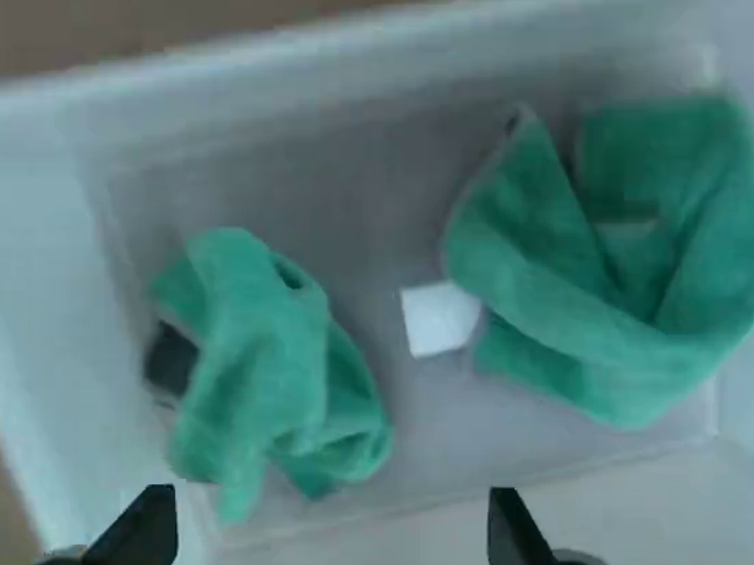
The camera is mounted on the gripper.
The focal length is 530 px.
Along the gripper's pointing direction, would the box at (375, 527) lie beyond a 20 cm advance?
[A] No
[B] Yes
A

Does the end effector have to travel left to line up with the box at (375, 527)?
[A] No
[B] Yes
A

